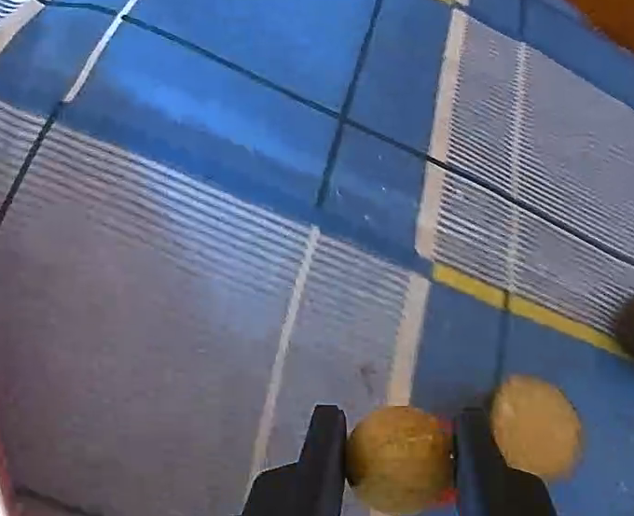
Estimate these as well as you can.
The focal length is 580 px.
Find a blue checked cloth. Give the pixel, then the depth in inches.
(x=233, y=70), 8 in

